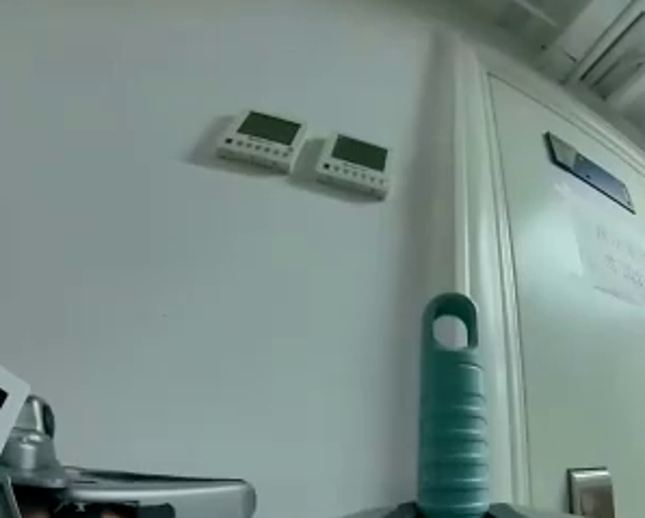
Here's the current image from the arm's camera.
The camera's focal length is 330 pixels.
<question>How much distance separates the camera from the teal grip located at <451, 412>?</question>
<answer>85mm</answer>
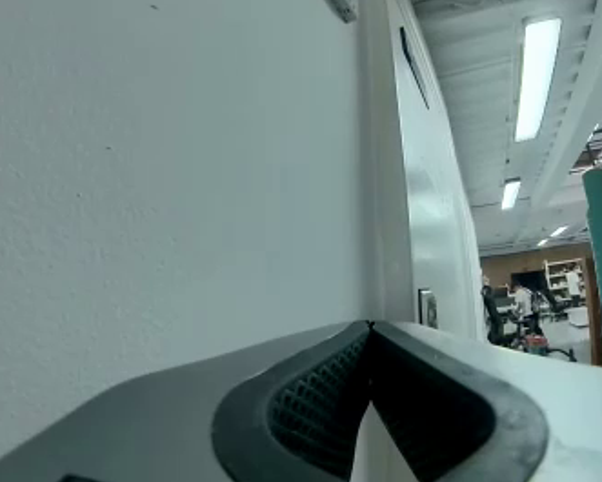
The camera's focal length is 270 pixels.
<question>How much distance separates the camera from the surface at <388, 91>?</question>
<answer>299mm</answer>
